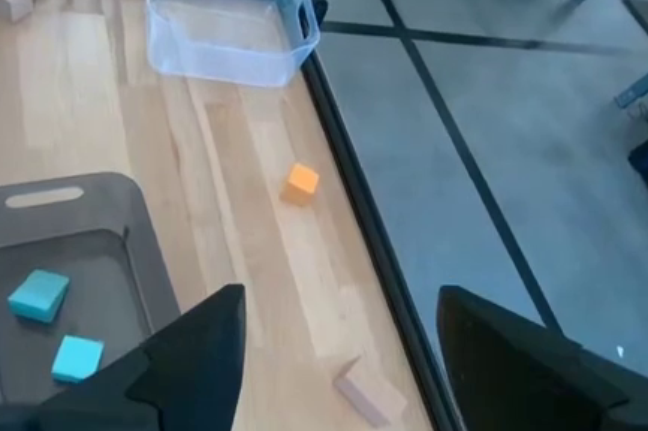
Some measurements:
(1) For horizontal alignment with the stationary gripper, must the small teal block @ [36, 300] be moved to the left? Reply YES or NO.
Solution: NO
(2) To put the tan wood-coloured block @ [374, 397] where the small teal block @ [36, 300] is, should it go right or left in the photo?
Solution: left
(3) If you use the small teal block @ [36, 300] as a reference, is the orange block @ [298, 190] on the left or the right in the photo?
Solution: right
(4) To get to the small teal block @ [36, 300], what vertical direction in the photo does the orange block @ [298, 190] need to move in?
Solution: down
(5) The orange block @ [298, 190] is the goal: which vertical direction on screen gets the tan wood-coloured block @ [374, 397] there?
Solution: up
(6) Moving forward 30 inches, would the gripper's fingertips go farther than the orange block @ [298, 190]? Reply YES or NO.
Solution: YES
